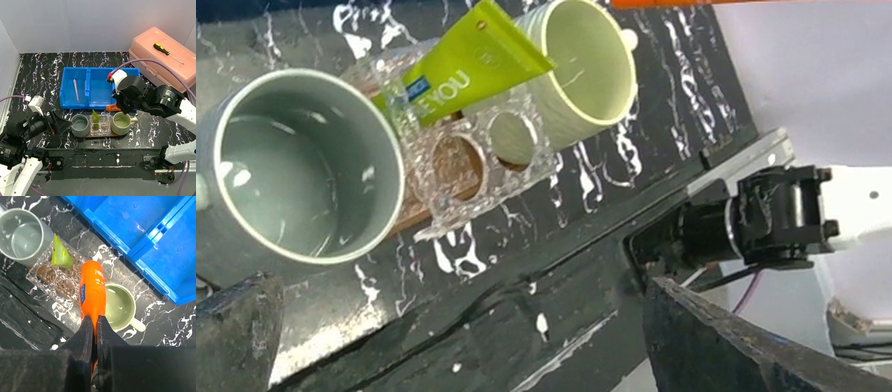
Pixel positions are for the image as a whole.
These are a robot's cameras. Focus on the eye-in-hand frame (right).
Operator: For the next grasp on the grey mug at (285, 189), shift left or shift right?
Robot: I'd say left.
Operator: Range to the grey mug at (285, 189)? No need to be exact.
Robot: Its depth is about 35 cm.
